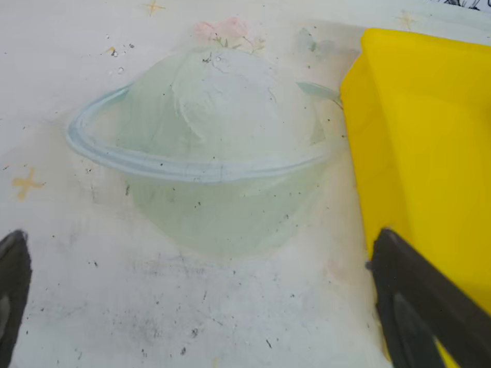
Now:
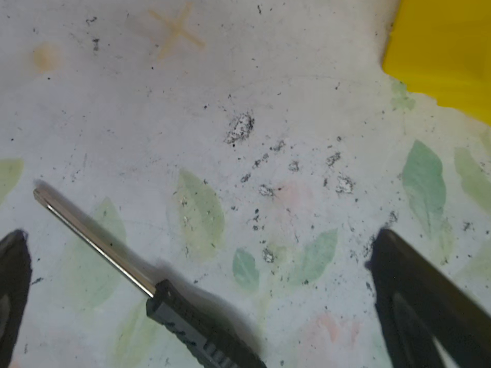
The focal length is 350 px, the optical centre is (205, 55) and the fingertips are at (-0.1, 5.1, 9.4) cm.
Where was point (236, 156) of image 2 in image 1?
out of view
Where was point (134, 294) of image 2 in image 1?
out of view
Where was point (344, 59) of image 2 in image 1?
[353, 364]
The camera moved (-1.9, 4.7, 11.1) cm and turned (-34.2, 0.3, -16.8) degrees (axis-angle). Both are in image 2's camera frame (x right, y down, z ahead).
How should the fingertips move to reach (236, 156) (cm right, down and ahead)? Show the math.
In image 1: out of view, so can't triangulate
Depth: about 18.3 cm
Right of the camera: about 1.7 cm
Down from the camera: about 4.9 cm
From the fingertips = (right, down, depth) - fingertips = (1.7, 4.9, 18.3) - (-0.1, 5.1, 9.4) = (1.8, -0.2, 8.9) cm
Between the fingers? no
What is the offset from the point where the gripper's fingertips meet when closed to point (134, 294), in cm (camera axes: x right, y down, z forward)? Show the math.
In image 1: out of view, so can't triangulate
Depth: about 16.9 cm
Right of the camera: about -3.4 cm
Down from the camera: about 10.8 cm
From the fingertips = (right, down, depth) - fingertips = (-3.4, 10.8, 16.9) - (-0.1, 5.1, 9.4) = (-3.3, 5.7, 7.5) cm
Between the fingers? no
